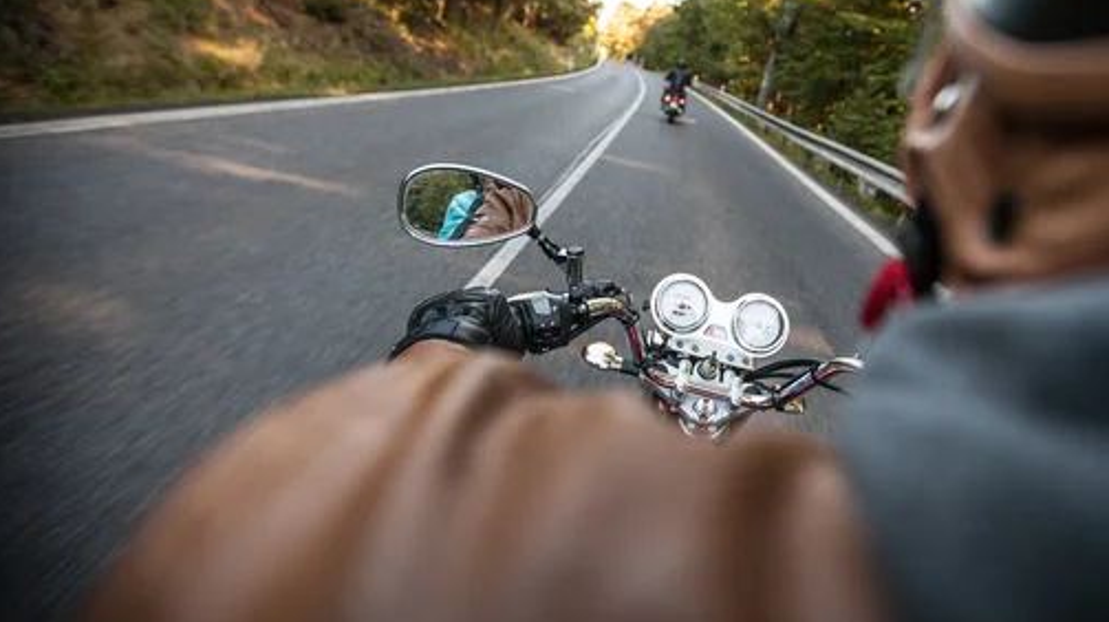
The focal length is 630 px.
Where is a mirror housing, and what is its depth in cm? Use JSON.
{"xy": [464, 206], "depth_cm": 74.8}
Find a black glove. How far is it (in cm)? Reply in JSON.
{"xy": [466, 320], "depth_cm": 52.9}
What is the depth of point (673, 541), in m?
0.267
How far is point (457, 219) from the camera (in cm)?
74.8
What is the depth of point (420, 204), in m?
0.798
